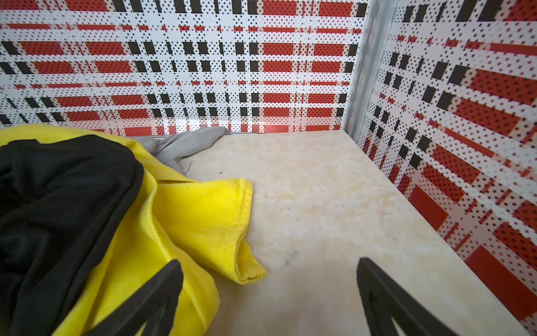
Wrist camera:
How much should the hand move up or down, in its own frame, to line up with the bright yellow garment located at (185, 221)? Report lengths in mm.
Down by 71 millimetres
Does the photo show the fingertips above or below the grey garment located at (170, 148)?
Below
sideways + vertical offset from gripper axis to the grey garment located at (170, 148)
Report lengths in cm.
Left by 19.0 centimetres; down by 5.1 centimetres
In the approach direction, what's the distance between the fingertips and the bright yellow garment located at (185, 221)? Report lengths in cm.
Roughly 11.2 centimetres
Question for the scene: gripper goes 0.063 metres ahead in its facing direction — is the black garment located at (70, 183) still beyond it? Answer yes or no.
Yes
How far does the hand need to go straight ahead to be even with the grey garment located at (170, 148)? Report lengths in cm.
Roughly 27.6 centimetres
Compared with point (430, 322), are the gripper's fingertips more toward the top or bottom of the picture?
Top
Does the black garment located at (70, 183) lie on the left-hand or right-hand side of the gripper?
Left
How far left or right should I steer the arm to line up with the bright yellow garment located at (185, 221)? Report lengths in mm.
Left by 100 millimetres
